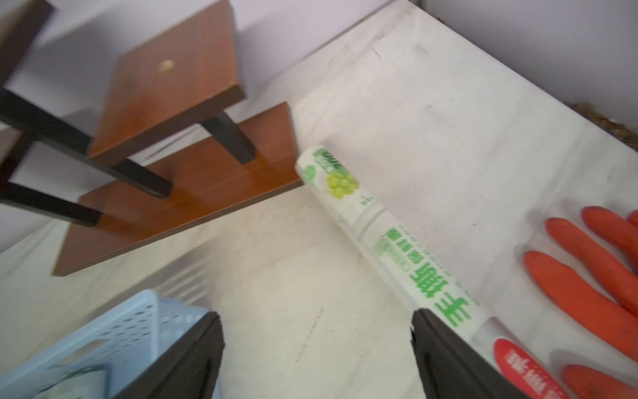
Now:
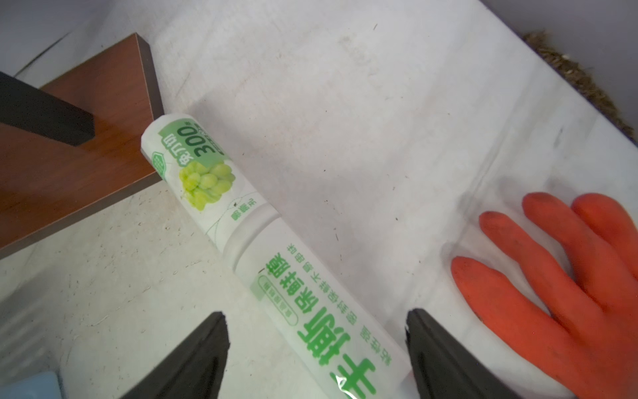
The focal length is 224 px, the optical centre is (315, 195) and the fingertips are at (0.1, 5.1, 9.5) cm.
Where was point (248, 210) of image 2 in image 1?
[371, 201]
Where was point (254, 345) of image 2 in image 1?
[359, 306]
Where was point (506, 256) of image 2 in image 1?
[571, 255]
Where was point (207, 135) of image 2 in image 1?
[337, 158]
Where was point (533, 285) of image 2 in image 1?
[596, 276]
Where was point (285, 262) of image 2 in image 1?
[398, 232]
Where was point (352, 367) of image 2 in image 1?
[451, 300]
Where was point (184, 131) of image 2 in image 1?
[326, 154]
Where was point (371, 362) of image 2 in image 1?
[465, 300]
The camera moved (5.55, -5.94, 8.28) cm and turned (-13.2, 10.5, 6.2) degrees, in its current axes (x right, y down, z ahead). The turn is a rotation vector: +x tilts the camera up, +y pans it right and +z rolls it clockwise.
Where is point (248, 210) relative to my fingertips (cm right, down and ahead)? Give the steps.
In image 1: (371, 201)
Lens distortion: small
Corrected for the turn = (371, 201) rotated by (13.2, -10.5, -6.2) degrees = (327, 145)
Disparity in x = 327 - 248 = 79 px
Pixels from centre = 327 - 315 = 12 px
Depth = (focal length * move right - pixels from centre * move ahead) / disparity = (224 * 5.55 - 12 * 8.28) / 79 = (1243.2 - 99.36) / 79 = 1143.84 / 79 = 14.5 cm
Right of the camera = (x - centre x) * depth / focal length = (248 - 315) * 14.5 / 224 = -4.3 cm
Down from the camera = (y - centre y) * depth / focal length = (210 - 195) * 14.5 / 224 = 1.0 cm
From the fingertips = (right, down, depth) - fingertips = (-4.3, 1.0, 14.5) - (0.1, 5.1, 9.5) = (-4.4, -4.1, 5.0) cm
Is that point where the fingertips would close? no
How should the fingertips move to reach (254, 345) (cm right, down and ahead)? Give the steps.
In image 1: (359, 306)
Lens distortion: small
Corrected for the turn = (359, 306) rotated by (13.2, -10.5, -6.2) degrees = (323, 243)
Disparity in y = 243 - 345 = -102 px
Pixels from centre = 243 - 195 = 48 px
Depth = (focal length * move down - pixels from centre * move ahead) / disparity = (224 * (-5.94) - 48 * 8.28) / (-102) = (-1330.56 - 397.44) / (-102) = -1728 / (-102) = 16.9 cm
Right of the camera ~ -4.6 cm
Down from the camera ~ 10.5 cm
From the fingertips = (right, down, depth) - fingertips = (-4.6, 10.5, 16.9) - (0.1, 5.1, 9.5) = (-4.7, 5.4, 7.4) cm
Is that point where the fingertips would close? no
